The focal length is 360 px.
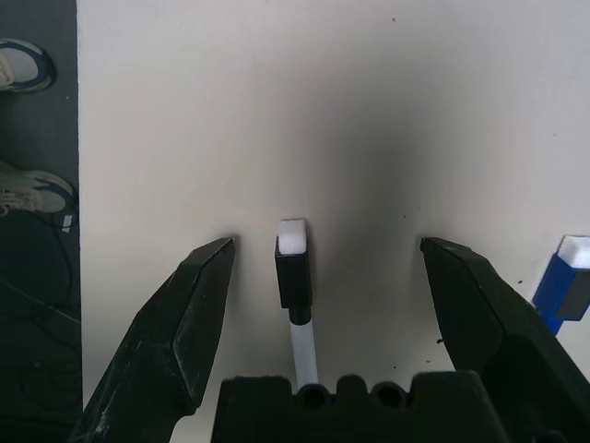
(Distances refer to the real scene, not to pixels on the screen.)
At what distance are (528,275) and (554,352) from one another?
8.3 centimetres

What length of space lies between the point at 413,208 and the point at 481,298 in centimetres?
4.9

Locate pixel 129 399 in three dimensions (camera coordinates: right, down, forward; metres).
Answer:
(-0.030, 0.032, 0.066)

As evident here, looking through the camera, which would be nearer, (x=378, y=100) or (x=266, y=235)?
(x=378, y=100)

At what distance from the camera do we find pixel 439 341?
16.1 cm

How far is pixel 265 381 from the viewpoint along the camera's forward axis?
0.063 meters

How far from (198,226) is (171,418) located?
6.9 centimetres

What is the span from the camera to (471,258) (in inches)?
3.99

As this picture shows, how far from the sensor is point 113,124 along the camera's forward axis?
11.8 cm

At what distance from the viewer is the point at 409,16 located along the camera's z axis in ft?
0.335

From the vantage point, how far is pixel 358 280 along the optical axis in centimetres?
14.6

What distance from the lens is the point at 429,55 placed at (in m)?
0.107

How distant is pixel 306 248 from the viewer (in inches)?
5.18

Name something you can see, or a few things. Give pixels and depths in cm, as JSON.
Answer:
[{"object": "black-capped white marker", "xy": [293, 288], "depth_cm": 13.4}]

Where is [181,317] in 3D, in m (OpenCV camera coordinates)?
(-0.025, 0.022, 0.083)

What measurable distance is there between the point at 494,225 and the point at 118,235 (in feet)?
0.462

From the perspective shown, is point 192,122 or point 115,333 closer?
point 192,122

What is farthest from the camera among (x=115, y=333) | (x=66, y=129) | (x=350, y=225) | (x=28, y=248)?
(x=28, y=248)
